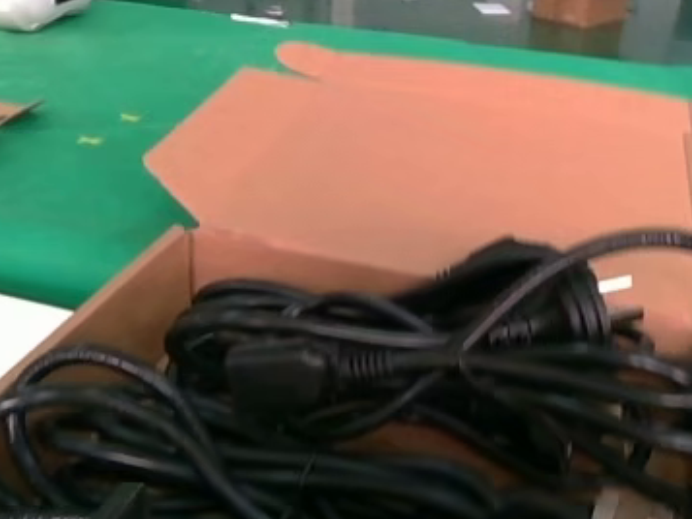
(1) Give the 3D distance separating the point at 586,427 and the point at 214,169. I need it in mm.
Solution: 239mm or so.
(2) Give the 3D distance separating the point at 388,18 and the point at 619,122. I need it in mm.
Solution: 3683mm or so.
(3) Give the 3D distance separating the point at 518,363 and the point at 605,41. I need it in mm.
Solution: 3777mm or so.
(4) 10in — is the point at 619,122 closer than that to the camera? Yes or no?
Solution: no
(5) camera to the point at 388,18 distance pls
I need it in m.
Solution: Roughly 3.936m from the viewpoint.
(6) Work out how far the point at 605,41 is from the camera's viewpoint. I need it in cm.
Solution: Depth: 363.6cm.
